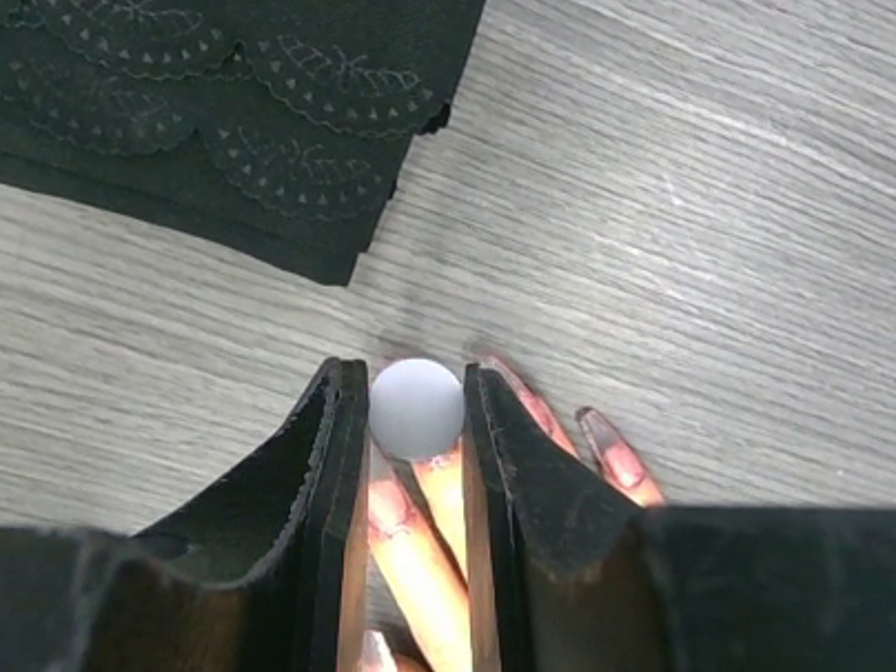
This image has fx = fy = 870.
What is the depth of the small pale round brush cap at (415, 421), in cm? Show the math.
Actual size ≈ 1.8 cm
Edges: (415, 358), (415, 460)
Size in pixels = 460 − 358 = 102 px
Depth = focal length × actual size / size in pixels = 870 × 1.8 / 102 = 15.4 cm
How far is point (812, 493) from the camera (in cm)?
22.1
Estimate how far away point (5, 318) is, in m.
0.182
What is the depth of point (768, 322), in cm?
20.0
